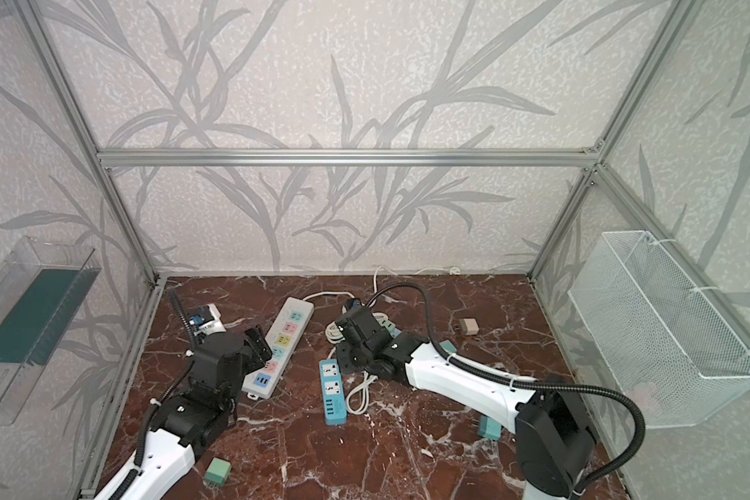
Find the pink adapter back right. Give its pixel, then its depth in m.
(469, 327), 1.091 m
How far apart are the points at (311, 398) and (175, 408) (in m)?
0.466
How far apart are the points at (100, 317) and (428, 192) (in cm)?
91.6
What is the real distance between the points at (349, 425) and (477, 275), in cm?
65.5
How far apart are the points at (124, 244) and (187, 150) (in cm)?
35.2
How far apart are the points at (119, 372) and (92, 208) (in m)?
0.429
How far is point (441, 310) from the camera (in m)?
1.167
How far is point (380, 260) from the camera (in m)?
1.262
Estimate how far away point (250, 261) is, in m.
1.260
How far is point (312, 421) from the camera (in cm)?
94.8
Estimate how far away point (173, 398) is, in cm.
57.2
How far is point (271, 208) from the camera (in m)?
1.112
